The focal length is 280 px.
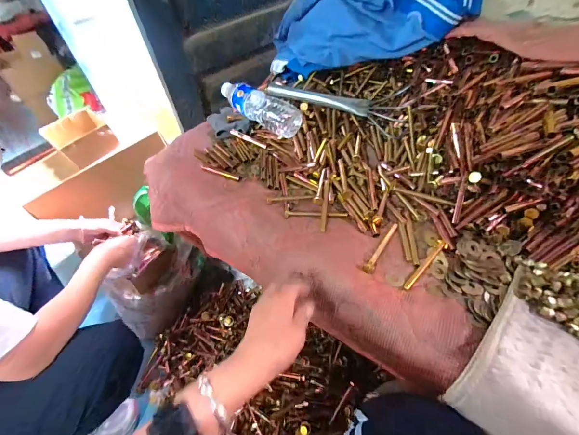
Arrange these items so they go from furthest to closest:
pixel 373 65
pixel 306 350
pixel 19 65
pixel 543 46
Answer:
pixel 19 65 > pixel 306 350 > pixel 373 65 > pixel 543 46

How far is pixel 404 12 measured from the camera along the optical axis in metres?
0.526

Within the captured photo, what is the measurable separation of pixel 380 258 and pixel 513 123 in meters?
0.275

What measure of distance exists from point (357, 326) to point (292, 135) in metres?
0.389

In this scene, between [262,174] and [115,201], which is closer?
[262,174]

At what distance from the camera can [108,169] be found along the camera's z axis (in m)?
0.747

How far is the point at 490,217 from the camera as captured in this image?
1.322 feet

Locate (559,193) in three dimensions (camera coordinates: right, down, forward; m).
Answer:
(0.358, -0.032, 0.368)

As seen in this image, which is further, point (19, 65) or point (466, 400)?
point (19, 65)

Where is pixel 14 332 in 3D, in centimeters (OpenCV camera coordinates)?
(-40.7, 17.0, 41.0)

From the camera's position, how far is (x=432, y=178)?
18.68 inches

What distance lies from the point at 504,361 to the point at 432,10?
55.7 centimetres

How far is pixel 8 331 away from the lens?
405 mm

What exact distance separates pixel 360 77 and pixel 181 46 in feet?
1.429

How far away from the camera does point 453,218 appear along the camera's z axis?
43.6 cm

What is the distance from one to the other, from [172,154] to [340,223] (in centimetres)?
42.0

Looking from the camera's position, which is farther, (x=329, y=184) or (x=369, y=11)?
(x=369, y=11)

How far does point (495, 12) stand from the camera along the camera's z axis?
50.7cm

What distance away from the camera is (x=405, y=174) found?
50.6 cm

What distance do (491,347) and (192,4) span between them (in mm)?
849

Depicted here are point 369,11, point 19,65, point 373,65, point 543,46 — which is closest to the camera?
point 543,46

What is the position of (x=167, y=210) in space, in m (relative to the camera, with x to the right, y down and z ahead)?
(-0.274, -0.016, 0.625)

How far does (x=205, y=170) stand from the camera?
544 mm
